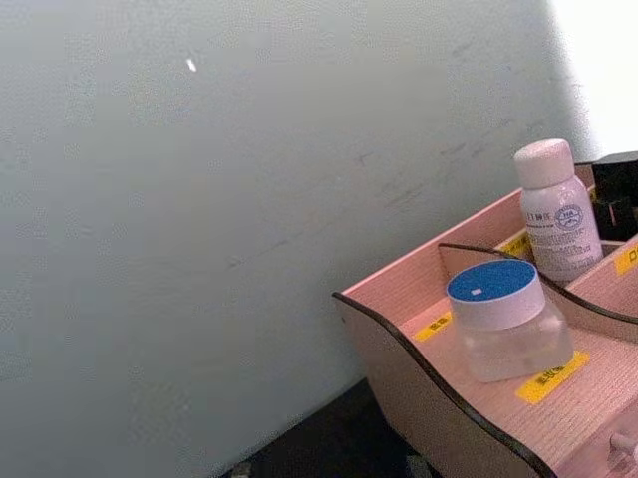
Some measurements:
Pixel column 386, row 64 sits 38 cm from the camera.
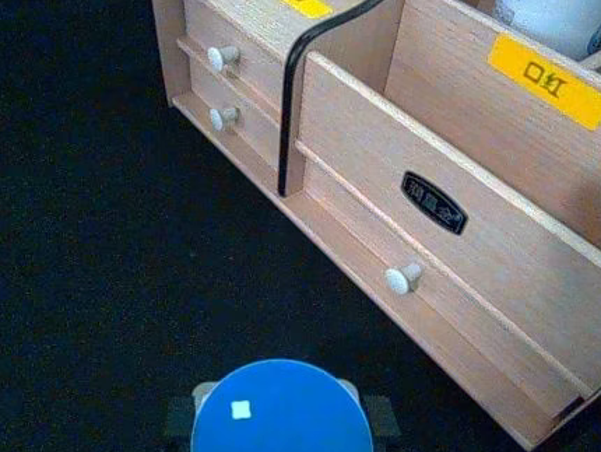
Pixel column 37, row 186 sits 29 cm from the camera.
